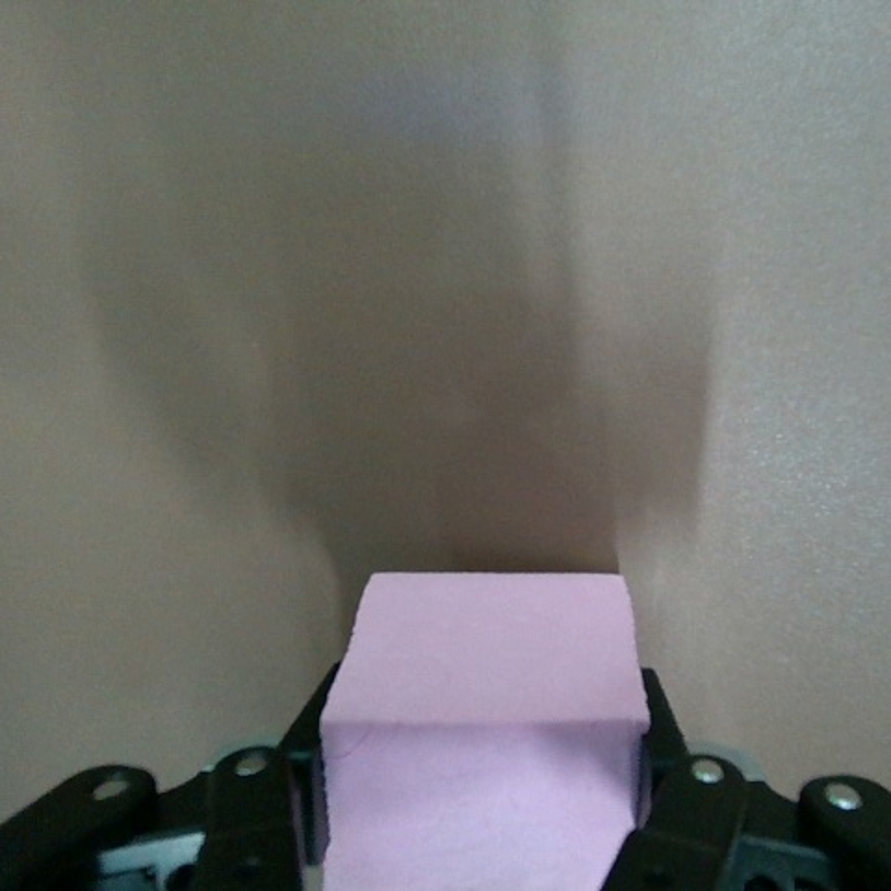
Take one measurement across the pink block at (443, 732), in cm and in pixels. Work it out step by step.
Actual span ≈ 5.4 cm
Edges: (322, 732), (643, 732)
Span in pixels = 643 − 322 = 321 px
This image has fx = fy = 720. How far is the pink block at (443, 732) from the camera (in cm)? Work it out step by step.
Depth = focal length × actual span / span in pixels = 720 × 5.4 / 321 = 12.1 cm
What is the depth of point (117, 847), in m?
0.101
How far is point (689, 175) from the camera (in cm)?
15.2
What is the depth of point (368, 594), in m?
0.155
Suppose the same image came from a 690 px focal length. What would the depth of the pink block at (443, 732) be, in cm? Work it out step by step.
Depth = focal length × actual span / span in pixels = 690 × 5.4 / 321 = 11.6 cm
